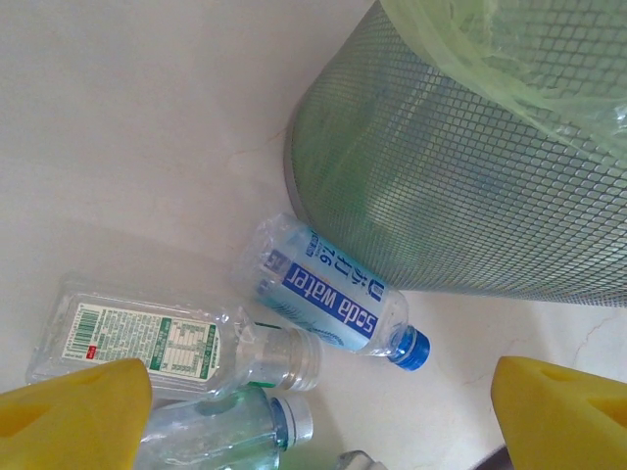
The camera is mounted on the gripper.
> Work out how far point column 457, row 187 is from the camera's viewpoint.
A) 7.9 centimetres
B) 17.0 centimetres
B
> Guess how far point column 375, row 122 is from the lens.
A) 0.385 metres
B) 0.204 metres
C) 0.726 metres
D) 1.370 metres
B
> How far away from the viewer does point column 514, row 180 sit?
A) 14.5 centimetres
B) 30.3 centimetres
A
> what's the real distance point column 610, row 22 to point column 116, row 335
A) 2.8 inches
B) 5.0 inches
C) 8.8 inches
C
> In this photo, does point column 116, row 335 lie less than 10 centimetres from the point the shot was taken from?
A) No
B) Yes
A
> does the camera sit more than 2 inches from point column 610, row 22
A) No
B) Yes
B
